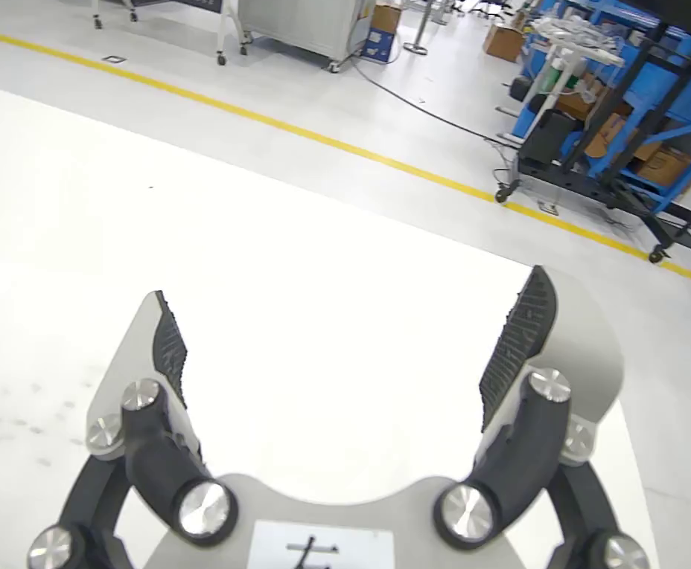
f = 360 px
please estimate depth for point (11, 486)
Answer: roughly 21.5 centimeters
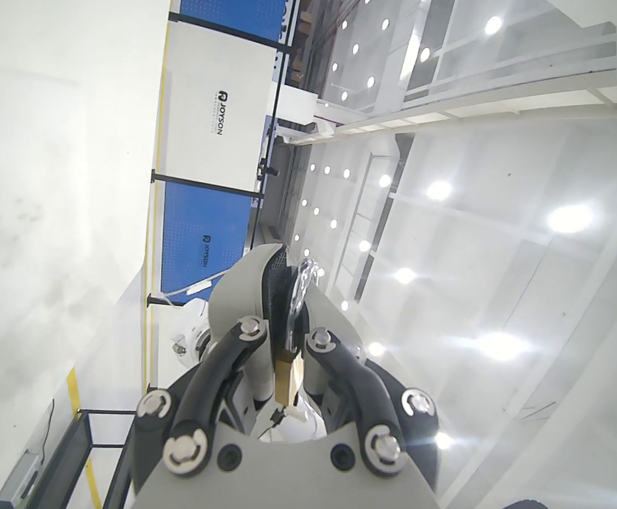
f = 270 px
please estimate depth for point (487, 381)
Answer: roughly 563.1 centimeters
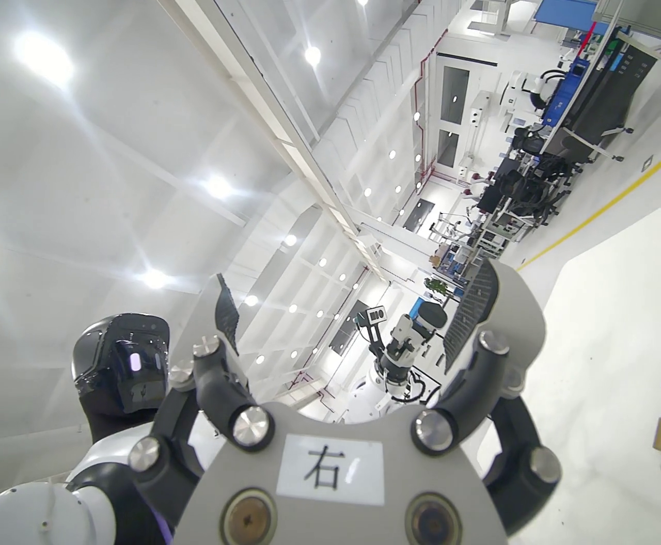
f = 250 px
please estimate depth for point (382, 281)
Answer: roughly 855.1 centimeters
